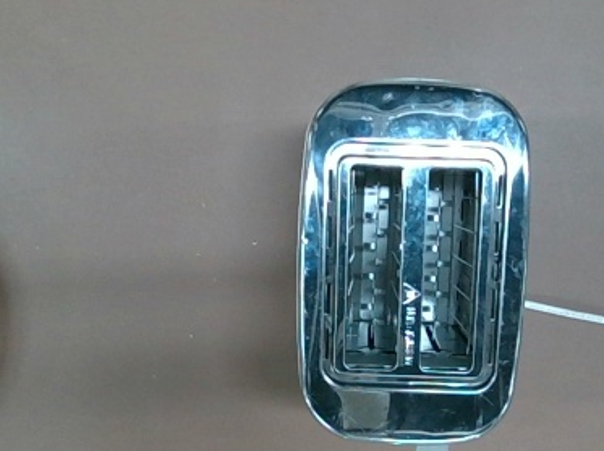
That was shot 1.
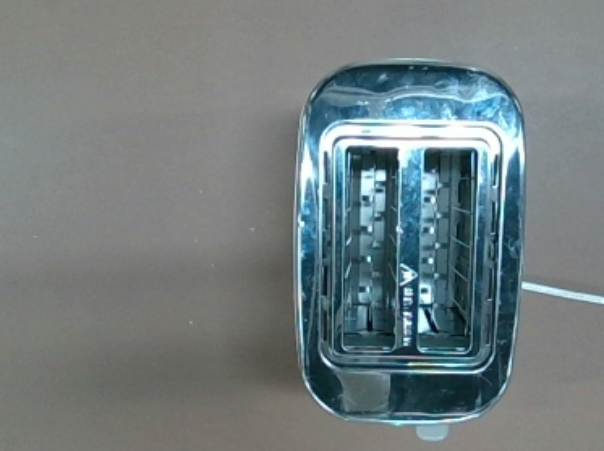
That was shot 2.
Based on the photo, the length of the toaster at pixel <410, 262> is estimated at 0.245 m.
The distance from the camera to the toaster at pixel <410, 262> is 0.421 m.
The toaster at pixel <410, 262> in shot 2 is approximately 0.155 m in width.
